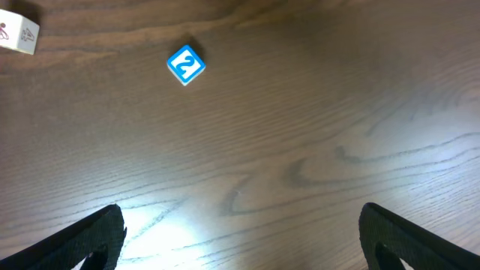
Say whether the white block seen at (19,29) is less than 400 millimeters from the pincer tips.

yes

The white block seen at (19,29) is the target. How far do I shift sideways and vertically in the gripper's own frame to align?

200 millimeters to the left and 66 millimeters up

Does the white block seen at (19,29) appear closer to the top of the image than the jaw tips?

yes

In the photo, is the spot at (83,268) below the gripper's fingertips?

yes

